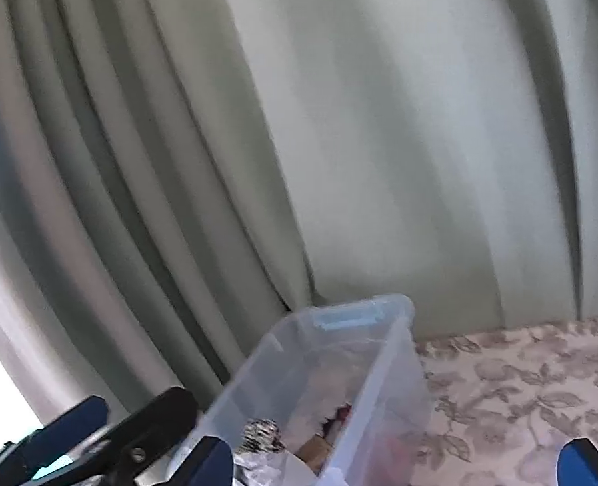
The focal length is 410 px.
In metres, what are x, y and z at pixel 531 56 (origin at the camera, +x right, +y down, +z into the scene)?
(0.222, -0.208, 0.345)

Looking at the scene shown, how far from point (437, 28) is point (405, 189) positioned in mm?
202

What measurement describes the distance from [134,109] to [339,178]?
0.315m

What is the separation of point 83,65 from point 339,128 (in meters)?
0.374

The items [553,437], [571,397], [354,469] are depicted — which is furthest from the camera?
[571,397]

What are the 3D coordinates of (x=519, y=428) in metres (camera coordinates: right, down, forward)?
(0.247, 0.208, 0.381)

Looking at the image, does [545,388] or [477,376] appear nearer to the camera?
[545,388]

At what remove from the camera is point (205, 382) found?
557mm

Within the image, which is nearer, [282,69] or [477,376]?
[282,69]

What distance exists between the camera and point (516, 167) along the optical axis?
397 mm

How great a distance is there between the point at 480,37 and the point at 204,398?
1.870ft

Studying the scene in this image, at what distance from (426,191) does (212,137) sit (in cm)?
30.7

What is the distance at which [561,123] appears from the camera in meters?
0.364

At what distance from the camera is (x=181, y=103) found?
0.561 metres

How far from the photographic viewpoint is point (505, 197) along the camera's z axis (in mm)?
423

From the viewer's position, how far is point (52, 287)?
0.417 meters

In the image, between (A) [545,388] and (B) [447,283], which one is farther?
(B) [447,283]

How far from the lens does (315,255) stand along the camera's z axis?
58.7 cm

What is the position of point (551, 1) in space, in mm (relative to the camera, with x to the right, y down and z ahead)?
(219, -253, 292)

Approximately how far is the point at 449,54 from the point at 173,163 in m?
0.393

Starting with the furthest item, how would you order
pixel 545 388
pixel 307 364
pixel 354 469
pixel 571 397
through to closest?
pixel 307 364
pixel 545 388
pixel 571 397
pixel 354 469

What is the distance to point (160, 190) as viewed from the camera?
543 mm

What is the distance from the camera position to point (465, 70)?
37.5 centimetres
